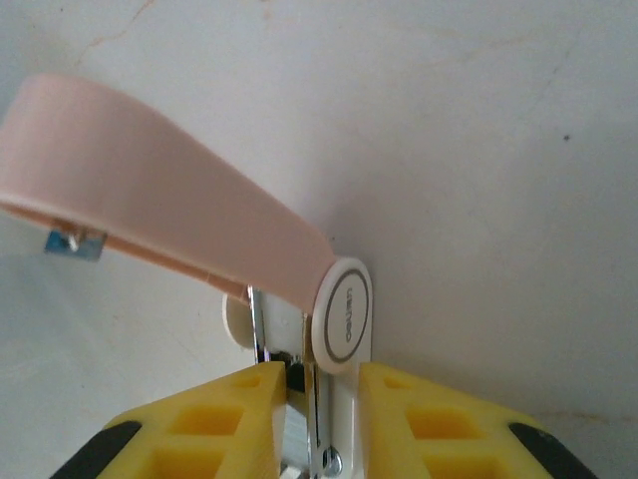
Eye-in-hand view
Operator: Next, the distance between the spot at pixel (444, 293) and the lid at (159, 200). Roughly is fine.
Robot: 65 millimeters
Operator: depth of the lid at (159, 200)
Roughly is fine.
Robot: 51 millimeters
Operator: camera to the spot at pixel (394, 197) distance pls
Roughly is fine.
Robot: 93 millimeters
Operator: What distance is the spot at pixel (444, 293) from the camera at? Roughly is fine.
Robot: 89 millimeters
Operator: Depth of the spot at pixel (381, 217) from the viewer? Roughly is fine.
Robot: 95 millimeters
